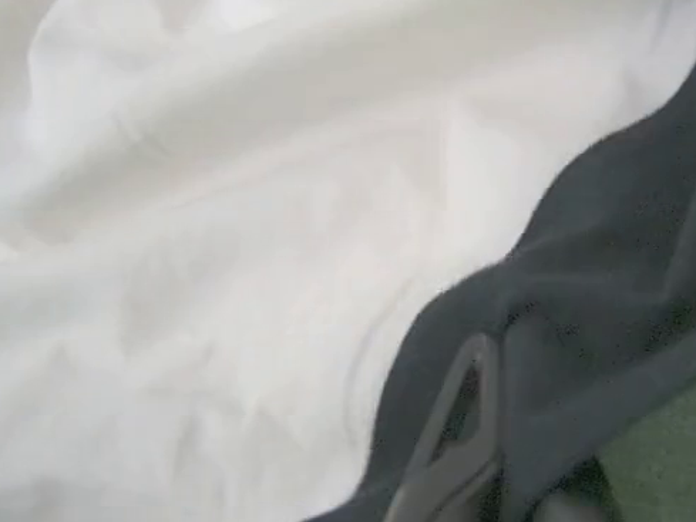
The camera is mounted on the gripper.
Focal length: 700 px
farther from camera (the spot at pixel [459, 150] vs the spot at pixel [652, 137]) - the spot at pixel [459, 150]
the spot at pixel [96, 445] depth value - 17.5 cm
depth at the spot at pixel [184, 307] - 17.7 cm
distance between the spot at pixel [652, 137] and the spot at pixel [96, 445] - 14.0 cm
3D distance between the spot at pixel [459, 150] and the spot at pixel [184, 307] - 7.5 cm
depth to the spot at pixel [133, 251] - 18.3 cm
